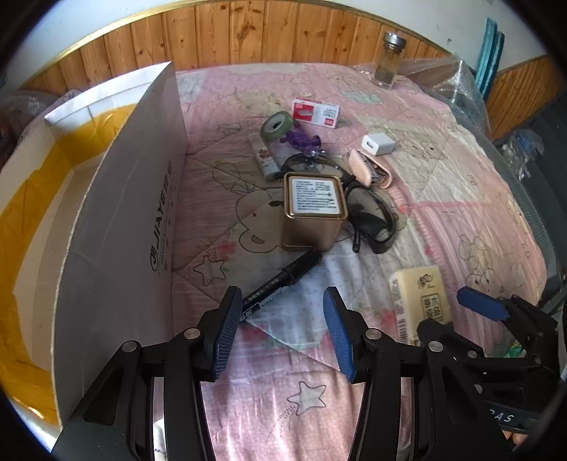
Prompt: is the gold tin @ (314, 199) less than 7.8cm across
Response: Yes.

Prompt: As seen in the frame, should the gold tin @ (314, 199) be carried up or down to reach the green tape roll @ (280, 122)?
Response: Up.

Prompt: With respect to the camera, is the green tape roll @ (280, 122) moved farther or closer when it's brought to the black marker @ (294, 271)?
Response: Closer.

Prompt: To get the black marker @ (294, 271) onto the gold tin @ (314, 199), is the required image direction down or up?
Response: Up.

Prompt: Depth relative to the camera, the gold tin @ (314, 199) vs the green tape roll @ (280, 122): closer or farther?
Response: Closer.

